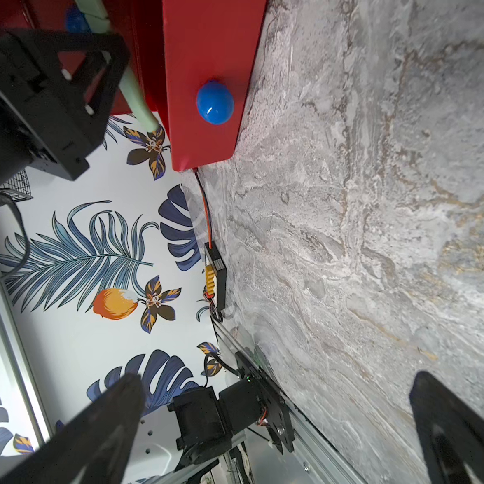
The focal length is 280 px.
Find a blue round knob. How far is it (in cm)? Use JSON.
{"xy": [215, 98], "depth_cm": 20.0}
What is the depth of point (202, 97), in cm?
20.4
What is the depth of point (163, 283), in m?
0.681
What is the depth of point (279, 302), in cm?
31.8
